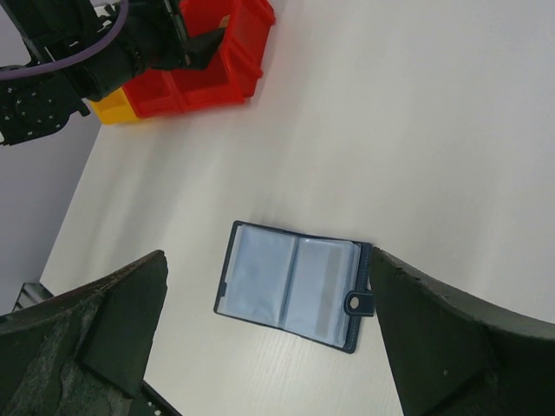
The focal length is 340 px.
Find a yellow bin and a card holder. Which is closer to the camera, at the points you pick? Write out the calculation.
Yellow bin: pixel (114, 110), depth ≈ 61.5 cm
Card holder: pixel (288, 281), depth ≈ 35.5 cm
Depths: 35.5 < 61.5
Closer to the camera: card holder
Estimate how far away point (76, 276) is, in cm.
61.7
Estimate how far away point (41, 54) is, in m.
0.310
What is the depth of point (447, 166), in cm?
30.8
